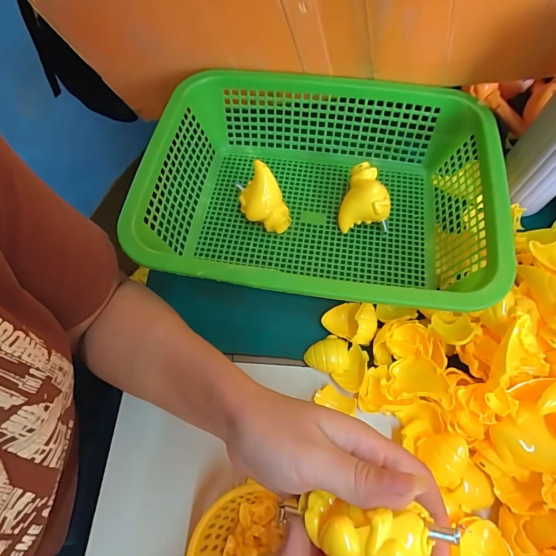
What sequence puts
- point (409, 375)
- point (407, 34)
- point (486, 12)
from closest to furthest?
point (409, 375) → point (486, 12) → point (407, 34)

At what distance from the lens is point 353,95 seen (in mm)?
403

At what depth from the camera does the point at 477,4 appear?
1.157ft

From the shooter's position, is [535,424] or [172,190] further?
[172,190]

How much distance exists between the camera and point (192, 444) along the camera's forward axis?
33.8 cm

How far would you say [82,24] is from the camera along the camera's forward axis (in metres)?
0.385

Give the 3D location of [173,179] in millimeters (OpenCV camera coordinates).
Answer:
(-115, -108, 390)

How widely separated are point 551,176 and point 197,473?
0.448m

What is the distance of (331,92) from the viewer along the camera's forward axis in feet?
1.321

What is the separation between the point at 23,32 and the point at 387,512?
2.649 m

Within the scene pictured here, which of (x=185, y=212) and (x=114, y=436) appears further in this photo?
(x=185, y=212)

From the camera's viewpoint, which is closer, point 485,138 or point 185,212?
point 485,138

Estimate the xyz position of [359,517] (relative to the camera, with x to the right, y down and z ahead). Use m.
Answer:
(0.039, 0.116, 0.173)

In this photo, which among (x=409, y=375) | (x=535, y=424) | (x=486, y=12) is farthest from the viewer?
(x=486, y=12)

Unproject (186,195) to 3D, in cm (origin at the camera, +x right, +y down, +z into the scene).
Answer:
(-10.7, -9.7, 41.7)

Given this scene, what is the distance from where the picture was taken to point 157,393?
270 millimetres

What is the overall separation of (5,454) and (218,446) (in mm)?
165

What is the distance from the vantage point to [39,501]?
257 millimetres

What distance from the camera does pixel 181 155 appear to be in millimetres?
401

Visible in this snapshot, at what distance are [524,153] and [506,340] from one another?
0.669ft

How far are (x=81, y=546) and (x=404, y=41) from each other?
0.624 metres

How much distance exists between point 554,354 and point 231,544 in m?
0.306

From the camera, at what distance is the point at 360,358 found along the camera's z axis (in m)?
0.346
